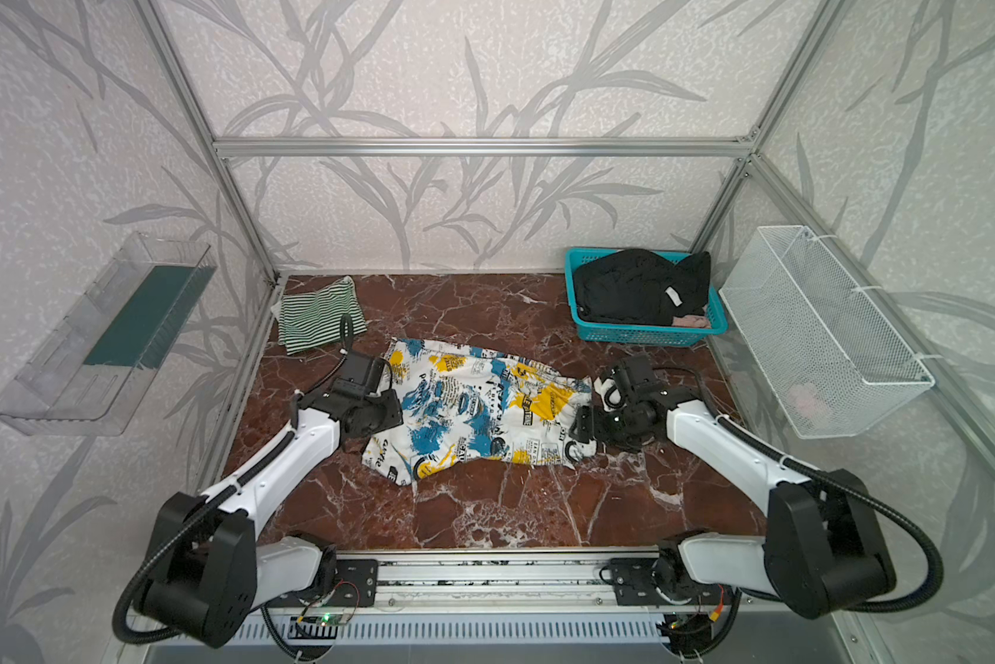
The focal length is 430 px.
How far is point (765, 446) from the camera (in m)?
0.504
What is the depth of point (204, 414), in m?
0.970
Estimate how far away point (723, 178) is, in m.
1.052
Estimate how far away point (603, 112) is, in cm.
94.1
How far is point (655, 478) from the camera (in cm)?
87.6
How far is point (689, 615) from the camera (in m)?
0.746
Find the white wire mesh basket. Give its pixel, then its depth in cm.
(843, 366), 62.5 cm
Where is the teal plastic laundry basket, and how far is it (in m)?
(690, 330), 1.027 m
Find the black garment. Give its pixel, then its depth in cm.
(638, 287), 106.6 cm
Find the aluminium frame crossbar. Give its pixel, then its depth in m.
(224, 146), 0.957 m
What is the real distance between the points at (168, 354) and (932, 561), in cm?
93.9
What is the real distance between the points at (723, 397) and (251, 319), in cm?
120.1
